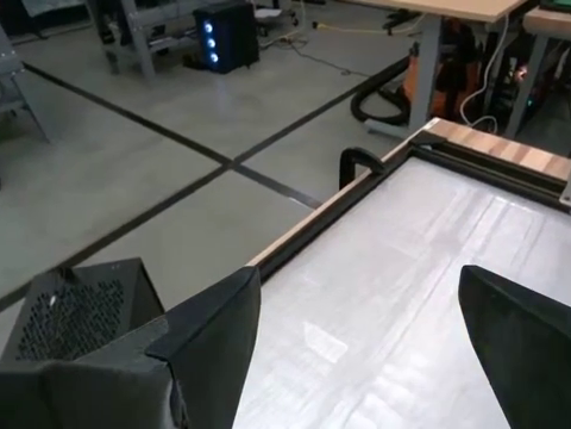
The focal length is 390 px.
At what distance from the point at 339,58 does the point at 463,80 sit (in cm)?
149.6

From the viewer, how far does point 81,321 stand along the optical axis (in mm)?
781

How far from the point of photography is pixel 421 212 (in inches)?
25.04

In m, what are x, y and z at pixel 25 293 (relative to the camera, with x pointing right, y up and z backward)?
(-0.934, -0.286, -1.476)

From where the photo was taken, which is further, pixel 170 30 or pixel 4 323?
pixel 170 30

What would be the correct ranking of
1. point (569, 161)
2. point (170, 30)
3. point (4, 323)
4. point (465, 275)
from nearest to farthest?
point (465, 275) → point (569, 161) → point (4, 323) → point (170, 30)

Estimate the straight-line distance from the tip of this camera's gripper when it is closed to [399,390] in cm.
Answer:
36.7

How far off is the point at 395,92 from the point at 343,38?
1.53 metres

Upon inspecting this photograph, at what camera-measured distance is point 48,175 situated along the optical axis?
6.887 ft

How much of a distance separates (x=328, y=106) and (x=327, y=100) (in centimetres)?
8.1

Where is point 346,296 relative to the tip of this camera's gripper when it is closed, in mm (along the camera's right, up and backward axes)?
(63, -91, -409)

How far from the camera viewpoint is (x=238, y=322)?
0.290ft

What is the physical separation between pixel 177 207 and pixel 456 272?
58.38 inches

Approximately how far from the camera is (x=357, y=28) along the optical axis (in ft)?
11.82

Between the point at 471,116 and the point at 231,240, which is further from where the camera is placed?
the point at 471,116

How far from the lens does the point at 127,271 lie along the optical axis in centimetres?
88.2

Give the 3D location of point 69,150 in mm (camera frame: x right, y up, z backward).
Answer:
(-1219, 362, -2304)

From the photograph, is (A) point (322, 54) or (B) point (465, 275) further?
(A) point (322, 54)

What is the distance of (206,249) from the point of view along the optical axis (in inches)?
62.62

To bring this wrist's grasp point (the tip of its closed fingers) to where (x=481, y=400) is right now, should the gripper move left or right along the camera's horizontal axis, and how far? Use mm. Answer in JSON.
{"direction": "right", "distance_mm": 191}

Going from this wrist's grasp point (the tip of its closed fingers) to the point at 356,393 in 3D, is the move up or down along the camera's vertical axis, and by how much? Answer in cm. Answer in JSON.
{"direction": "down", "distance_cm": 17.8}

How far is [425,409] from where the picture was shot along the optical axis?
394 millimetres

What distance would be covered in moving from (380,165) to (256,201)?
3.786ft

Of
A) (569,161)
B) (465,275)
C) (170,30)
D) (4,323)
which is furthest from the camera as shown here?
(170,30)

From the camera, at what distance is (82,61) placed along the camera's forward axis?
3.53 metres

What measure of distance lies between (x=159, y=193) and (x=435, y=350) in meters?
1.68

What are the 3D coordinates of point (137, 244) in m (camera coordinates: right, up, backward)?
(-0.602, -0.124, -1.641)
